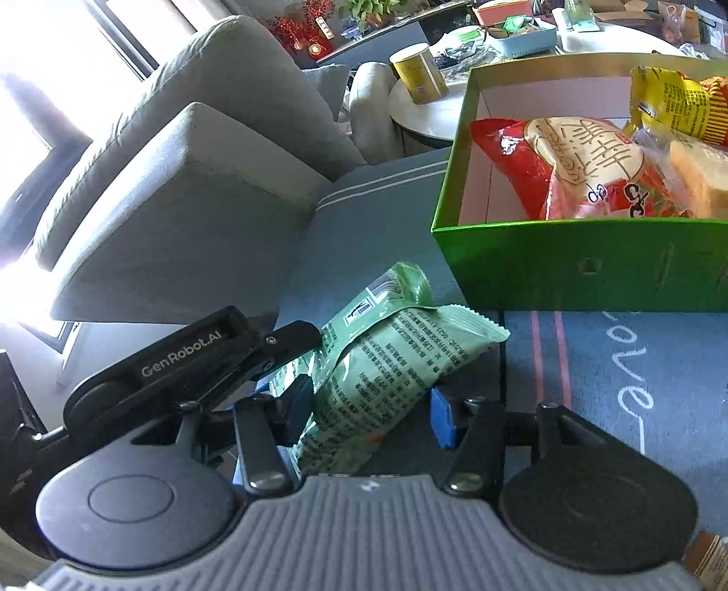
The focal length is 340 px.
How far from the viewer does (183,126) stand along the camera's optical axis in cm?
20.0

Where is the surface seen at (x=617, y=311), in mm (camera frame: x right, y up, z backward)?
(123, -5, -134)

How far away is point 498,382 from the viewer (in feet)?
0.491

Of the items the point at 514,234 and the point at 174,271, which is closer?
the point at 514,234

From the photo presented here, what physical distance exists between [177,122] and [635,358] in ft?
1.080

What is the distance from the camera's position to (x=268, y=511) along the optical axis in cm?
4.7

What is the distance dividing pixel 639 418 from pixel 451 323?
0.099 metres

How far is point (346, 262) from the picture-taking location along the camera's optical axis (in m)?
0.251

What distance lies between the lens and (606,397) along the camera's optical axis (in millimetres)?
118

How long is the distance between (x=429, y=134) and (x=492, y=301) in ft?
1.350

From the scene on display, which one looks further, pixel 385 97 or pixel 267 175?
pixel 385 97

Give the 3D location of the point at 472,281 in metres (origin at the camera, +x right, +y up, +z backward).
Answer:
(0.049, 0.010, -0.156)

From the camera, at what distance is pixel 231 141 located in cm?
23.5

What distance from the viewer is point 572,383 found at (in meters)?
0.131

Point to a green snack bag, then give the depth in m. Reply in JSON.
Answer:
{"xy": [378, 364], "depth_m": 0.122}

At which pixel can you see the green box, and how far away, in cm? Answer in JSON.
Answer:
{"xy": [578, 268], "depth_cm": 12.2}

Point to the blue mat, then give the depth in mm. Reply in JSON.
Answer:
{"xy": [637, 387], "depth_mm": 112}

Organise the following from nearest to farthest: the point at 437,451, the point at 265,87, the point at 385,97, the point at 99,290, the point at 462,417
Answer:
1. the point at 462,417
2. the point at 437,451
3. the point at 265,87
4. the point at 99,290
5. the point at 385,97

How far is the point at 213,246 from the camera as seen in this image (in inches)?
12.56

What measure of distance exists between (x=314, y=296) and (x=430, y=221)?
0.329 feet
